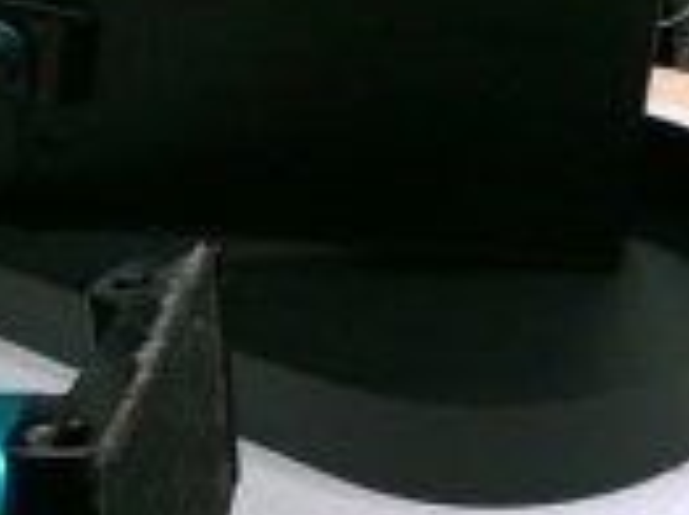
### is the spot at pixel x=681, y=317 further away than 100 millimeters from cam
Yes

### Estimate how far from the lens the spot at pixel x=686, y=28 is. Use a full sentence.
The distance from the camera to the spot at pixel x=686, y=28 is 1704 millimeters.

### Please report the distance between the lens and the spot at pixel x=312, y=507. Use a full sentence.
Seen from the camera, the spot at pixel x=312, y=507 lies at a depth of 263 millimeters.

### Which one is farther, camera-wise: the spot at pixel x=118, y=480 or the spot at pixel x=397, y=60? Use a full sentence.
Depth comparison of the spot at pixel x=118, y=480 and the spot at pixel x=397, y=60: the farther is the spot at pixel x=397, y=60.

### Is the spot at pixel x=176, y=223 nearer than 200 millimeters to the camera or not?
No

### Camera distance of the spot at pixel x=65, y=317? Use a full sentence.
In this image, the depth of the spot at pixel x=65, y=317 is roughly 308 millimeters.

